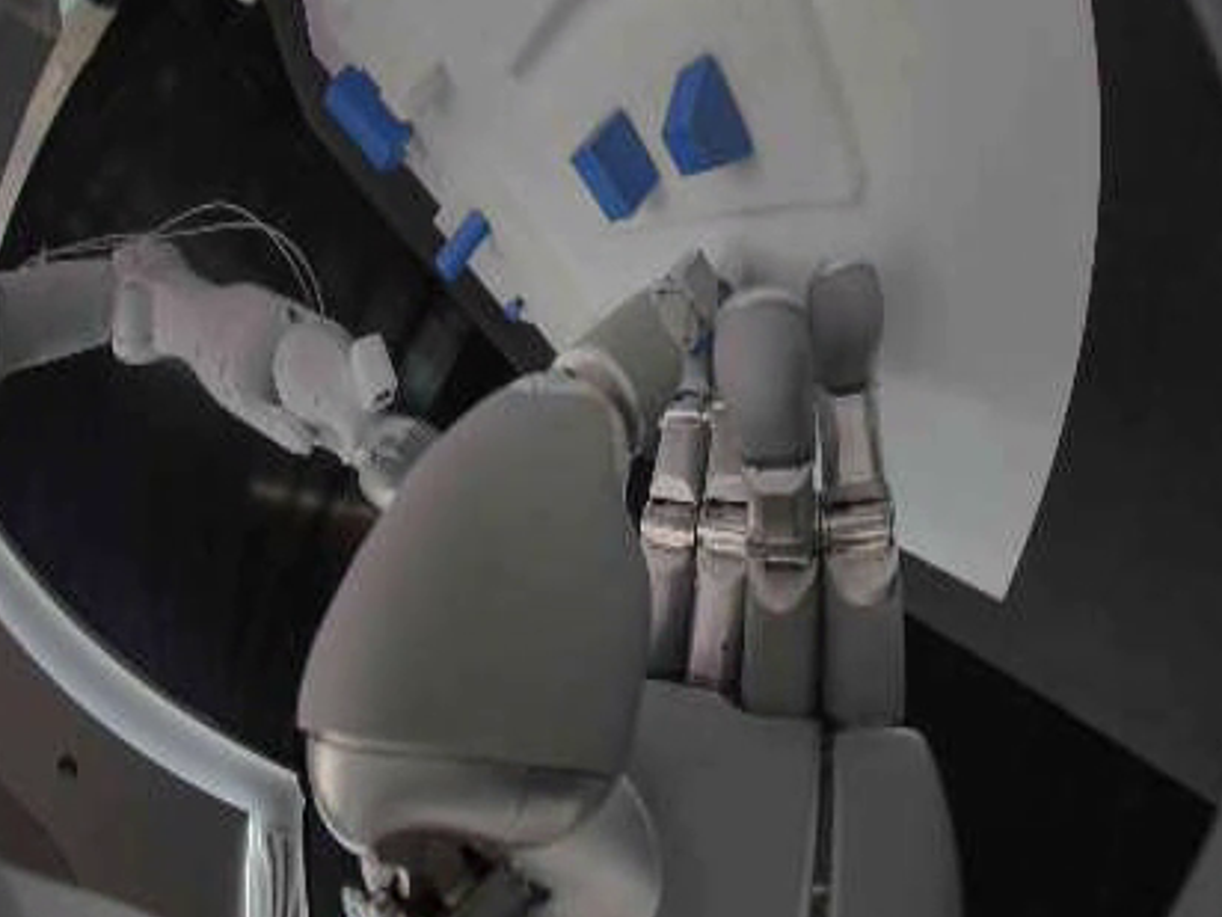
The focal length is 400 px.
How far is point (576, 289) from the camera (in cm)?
24.0
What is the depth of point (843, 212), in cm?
8.1
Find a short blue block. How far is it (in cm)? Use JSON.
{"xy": [615, 167], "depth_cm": 10.3}
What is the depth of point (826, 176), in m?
0.072
